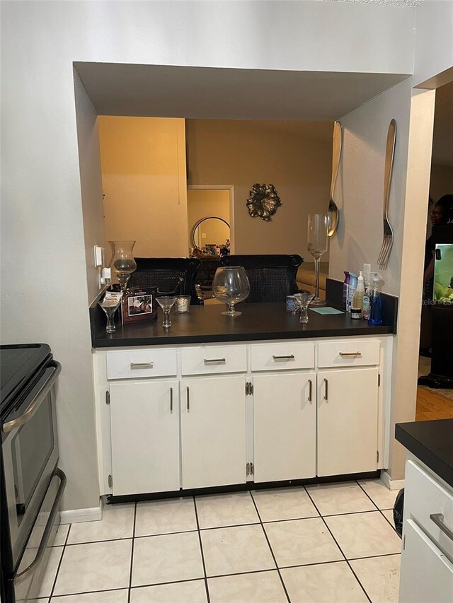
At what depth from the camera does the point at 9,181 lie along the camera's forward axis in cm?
196

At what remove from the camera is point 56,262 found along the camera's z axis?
205 centimetres

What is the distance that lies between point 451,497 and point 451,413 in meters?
2.78

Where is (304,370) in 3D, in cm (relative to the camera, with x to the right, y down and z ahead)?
(39, 35, 235)

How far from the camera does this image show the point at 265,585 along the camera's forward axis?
5.86ft

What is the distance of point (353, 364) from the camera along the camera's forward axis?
2389 mm

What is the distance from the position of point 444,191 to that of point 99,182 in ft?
16.1

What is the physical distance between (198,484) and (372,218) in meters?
1.71

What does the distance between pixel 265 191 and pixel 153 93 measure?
16.1 ft

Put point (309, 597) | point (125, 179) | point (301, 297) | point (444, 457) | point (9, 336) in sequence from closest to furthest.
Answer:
point (444, 457) < point (309, 597) < point (9, 336) < point (301, 297) < point (125, 179)

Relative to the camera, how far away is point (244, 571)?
6.12 feet

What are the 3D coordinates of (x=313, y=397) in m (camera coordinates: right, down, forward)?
(0.45, 0.49, 2.37)

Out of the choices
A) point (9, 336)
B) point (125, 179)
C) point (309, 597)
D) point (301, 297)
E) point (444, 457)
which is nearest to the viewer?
point (444, 457)

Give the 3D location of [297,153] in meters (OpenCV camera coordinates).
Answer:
(1.09, -2.27, 7.13)

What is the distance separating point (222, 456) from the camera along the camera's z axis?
91.7 inches

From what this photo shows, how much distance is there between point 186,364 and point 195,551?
2.66 feet

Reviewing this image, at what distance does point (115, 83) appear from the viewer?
2.16 metres

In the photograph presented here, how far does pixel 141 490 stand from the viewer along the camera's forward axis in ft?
7.53

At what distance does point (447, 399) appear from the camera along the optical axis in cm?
376

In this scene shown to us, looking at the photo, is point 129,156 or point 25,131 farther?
point 129,156

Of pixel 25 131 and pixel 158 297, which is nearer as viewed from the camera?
pixel 25 131

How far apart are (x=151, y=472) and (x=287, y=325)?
100 centimetres
